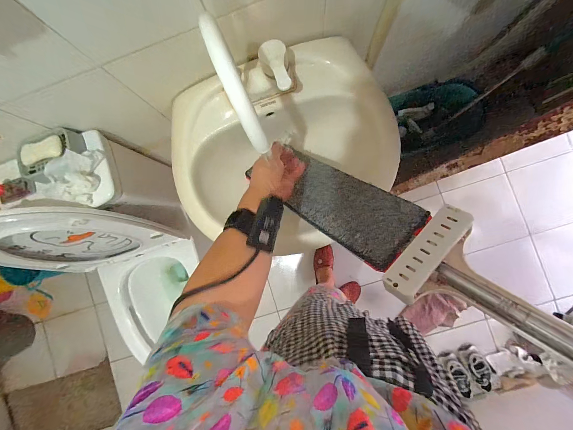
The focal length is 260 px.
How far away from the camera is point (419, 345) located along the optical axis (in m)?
0.554

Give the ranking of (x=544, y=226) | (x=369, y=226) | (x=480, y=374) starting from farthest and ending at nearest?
(x=544, y=226), (x=480, y=374), (x=369, y=226)

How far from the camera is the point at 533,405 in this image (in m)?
0.918

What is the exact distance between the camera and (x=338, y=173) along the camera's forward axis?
539 millimetres

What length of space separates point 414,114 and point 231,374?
115.8 centimetres

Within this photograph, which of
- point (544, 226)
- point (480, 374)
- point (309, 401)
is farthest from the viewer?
point (544, 226)

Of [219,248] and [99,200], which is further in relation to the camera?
[99,200]

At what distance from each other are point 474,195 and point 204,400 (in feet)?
4.367

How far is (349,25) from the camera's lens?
524 millimetres

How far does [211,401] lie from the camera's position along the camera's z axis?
191mm

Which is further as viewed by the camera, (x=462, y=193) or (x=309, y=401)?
(x=462, y=193)

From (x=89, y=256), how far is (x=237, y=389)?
860mm

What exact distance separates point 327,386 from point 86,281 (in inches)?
62.12

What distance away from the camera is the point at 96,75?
465mm

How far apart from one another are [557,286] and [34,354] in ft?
8.785

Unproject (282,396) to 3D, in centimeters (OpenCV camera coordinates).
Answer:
(-0.3, 14.8, 21.4)

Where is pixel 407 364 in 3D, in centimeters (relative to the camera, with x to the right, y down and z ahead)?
(15.7, 19.5, 34.1)

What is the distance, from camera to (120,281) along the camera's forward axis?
3.113 feet

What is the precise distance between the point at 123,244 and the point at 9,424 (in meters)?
1.583

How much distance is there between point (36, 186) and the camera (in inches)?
23.12

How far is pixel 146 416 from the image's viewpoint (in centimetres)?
17.0

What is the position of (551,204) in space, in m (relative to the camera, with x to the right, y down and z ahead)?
(1.210, -0.050, 1.199)
